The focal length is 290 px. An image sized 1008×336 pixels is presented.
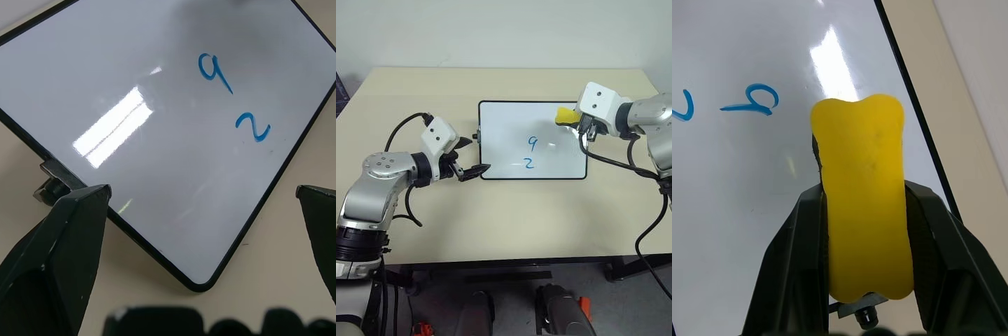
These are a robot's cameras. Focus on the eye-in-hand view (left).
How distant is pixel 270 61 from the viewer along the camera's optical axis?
25.3 centimetres

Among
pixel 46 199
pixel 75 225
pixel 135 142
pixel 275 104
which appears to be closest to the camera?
pixel 75 225

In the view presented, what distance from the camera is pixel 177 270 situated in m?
0.181

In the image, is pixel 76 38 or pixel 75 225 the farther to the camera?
pixel 76 38

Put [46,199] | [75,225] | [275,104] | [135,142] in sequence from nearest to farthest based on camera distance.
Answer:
[75,225]
[46,199]
[135,142]
[275,104]

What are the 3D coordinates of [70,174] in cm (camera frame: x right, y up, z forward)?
(-5.7, -0.4, 16.9)

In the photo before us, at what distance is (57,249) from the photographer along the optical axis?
2.50 inches

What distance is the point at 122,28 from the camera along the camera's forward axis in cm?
20.7

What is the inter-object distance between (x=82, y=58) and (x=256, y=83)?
141mm

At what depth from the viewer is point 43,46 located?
7.21 inches

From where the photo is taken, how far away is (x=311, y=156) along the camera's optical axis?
0.242 metres

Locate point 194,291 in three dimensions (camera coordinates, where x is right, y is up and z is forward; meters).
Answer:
(0.017, -0.081, 0.183)

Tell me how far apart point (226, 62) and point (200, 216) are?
0.130m

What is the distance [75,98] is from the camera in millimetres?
183

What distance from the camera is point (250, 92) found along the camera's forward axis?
0.236m

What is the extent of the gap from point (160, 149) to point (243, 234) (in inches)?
3.34

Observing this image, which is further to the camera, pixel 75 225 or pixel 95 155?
pixel 95 155

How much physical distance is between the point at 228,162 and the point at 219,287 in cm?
8.9

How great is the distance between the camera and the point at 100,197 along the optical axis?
0.318ft

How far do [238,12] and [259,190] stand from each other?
0.163 m

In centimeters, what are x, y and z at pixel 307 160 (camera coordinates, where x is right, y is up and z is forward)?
(12.1, 0.6, 24.0)

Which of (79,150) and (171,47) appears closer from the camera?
(79,150)

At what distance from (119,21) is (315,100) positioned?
0.616 feet
